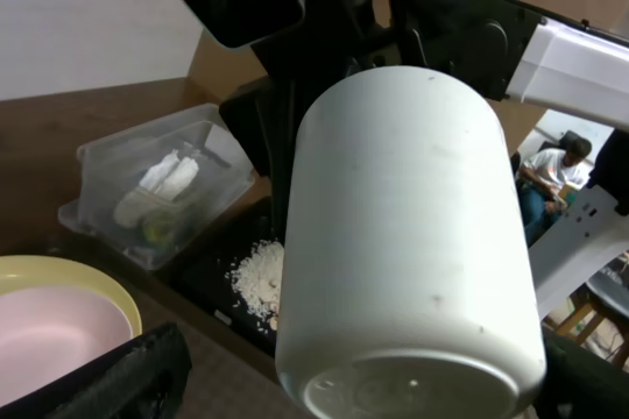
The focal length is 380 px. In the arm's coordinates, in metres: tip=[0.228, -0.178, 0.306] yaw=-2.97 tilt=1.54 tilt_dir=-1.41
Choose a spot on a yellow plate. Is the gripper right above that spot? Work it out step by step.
Yellow plate: pixel (11, 274)
Going straight down, the gripper lands at: (351, 343)
Error right in the picture ≈ -0.222 m
Error up in the picture ≈ 0.221 m
Picture right, in the arm's axes = (cos(yaw), sin(yaw)) = (cos(-2.97), sin(-2.97)) = (-0.985, -0.171)
Picture up, in the arm's axes = (-sin(yaw), cos(yaw)) = (0.171, -0.985)
Move = error right · picture right + error up · picture up = -0.222 · (-0.985, -0.171) + 0.221 · (0.171, -0.985) = (0.256, -0.180) m
Goal = tip + move = (0.228, -0.178) + (0.256, -0.180) = (0.484, -0.358) m
Length of the move = √(0.256² + (-0.180)²) = 0.313 m
Lined up (within 0.02 m)? 0.313 ≥ 0.02, so no
